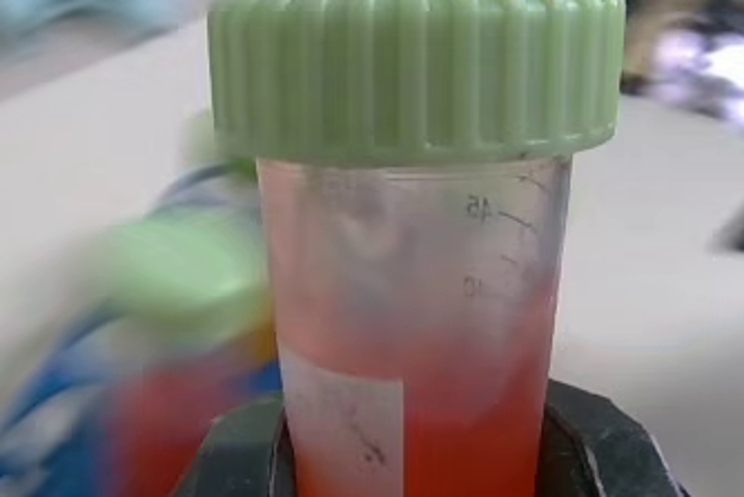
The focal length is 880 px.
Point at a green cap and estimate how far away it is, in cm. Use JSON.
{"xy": [382, 70], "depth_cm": 6.4}
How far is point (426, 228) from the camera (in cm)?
6.9
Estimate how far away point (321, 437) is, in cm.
7.8
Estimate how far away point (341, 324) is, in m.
0.073
